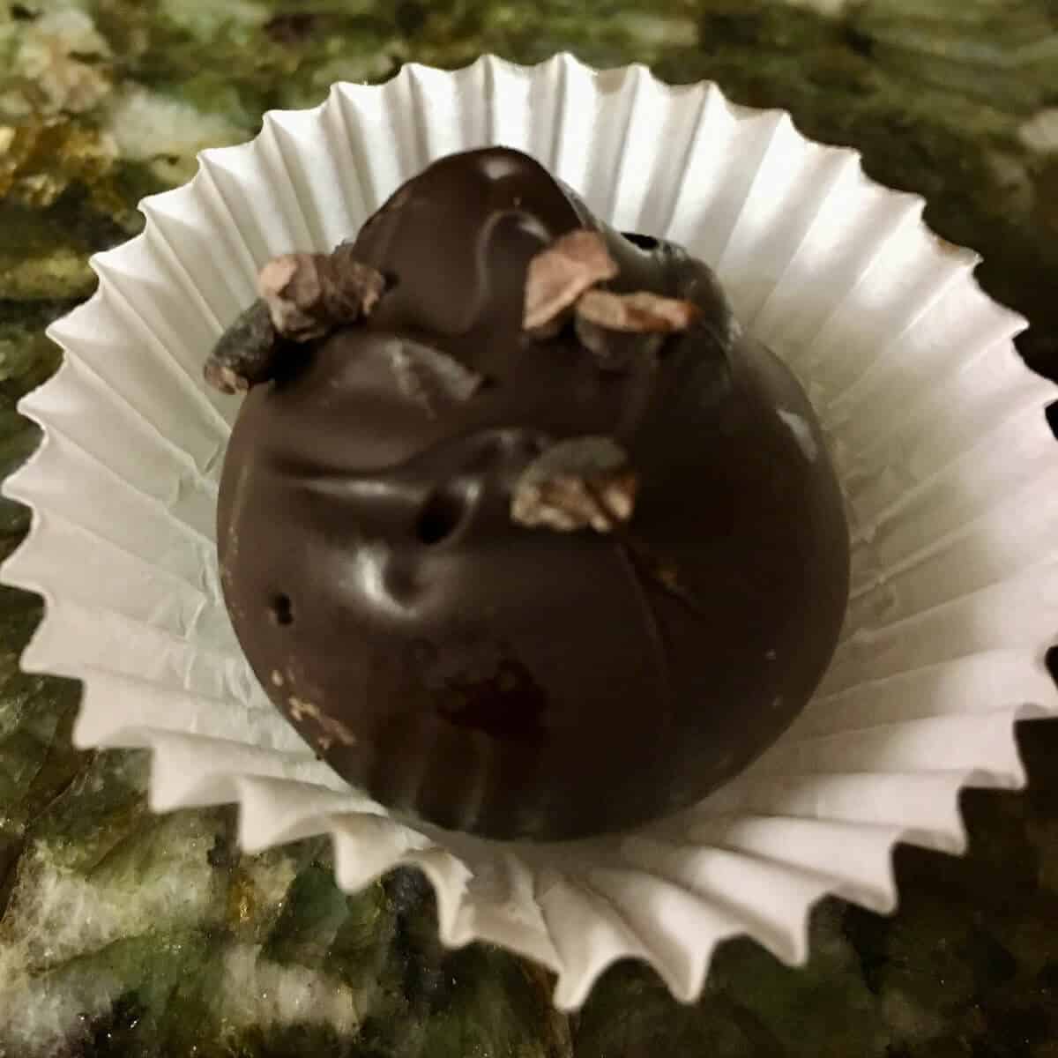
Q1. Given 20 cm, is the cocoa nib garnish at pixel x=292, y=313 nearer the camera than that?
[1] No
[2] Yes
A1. [2] Yes

